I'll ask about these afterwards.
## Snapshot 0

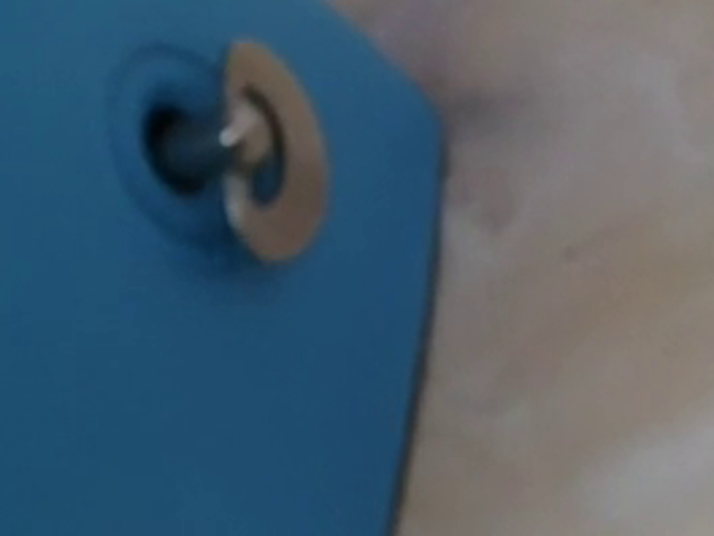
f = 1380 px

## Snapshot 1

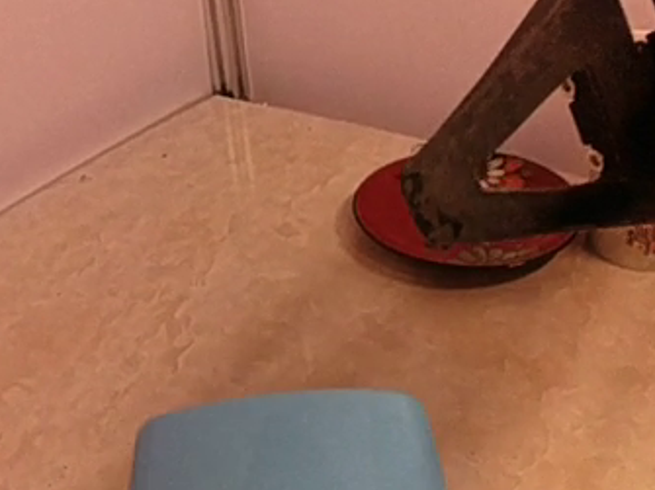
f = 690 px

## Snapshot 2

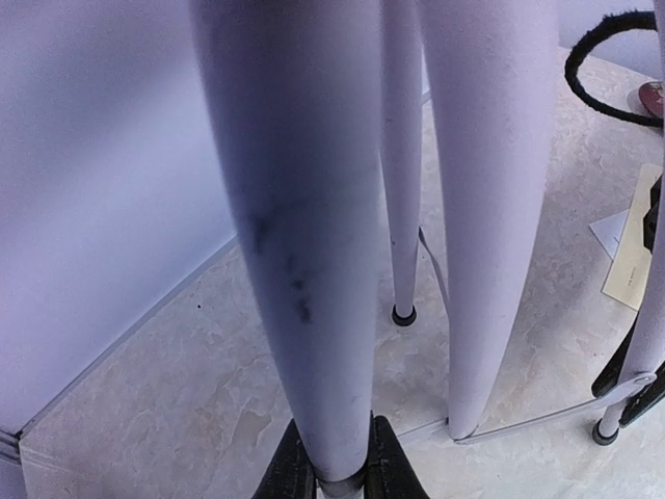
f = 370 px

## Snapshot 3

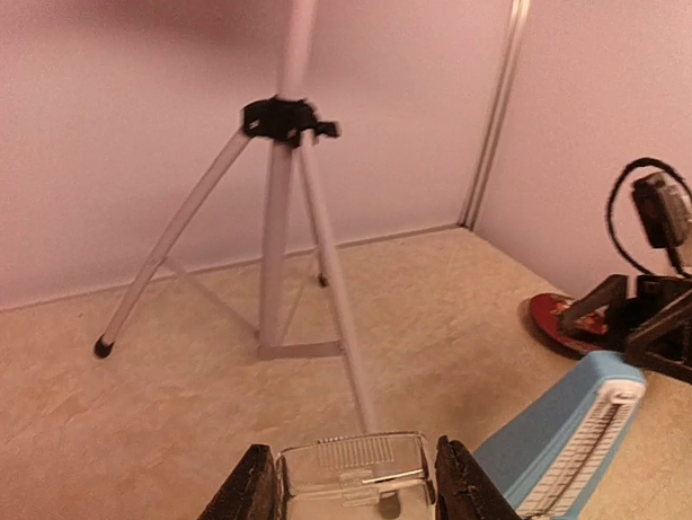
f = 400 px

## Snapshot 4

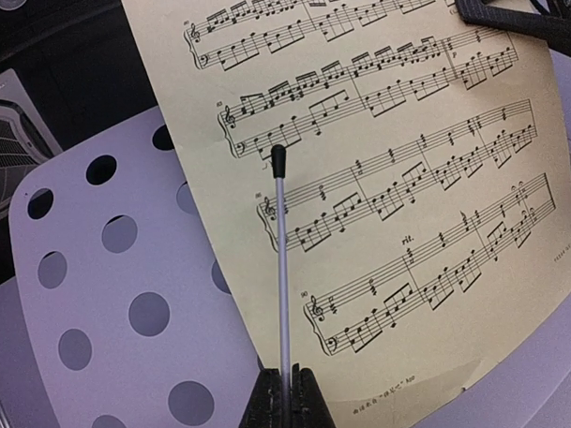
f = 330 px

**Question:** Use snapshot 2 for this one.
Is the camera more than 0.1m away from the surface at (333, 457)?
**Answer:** No

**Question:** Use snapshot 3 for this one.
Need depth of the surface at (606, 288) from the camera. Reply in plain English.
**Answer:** It's about 0.272m away.

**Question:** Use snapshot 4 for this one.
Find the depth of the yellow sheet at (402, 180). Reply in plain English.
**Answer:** Close to 0.136m.

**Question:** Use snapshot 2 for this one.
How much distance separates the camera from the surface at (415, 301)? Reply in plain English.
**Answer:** About 0.312m.

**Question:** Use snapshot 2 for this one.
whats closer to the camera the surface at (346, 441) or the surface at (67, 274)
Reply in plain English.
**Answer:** The surface at (346, 441), it seems.

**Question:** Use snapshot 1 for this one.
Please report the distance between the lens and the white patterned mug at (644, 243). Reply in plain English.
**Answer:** Depth: 0.409m.

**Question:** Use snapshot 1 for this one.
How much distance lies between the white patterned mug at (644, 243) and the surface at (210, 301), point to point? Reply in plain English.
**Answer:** My estimate is 0.278m.

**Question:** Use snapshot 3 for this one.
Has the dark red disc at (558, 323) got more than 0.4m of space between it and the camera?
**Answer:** No

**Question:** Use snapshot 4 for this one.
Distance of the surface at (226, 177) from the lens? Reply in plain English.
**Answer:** About 0.136m.

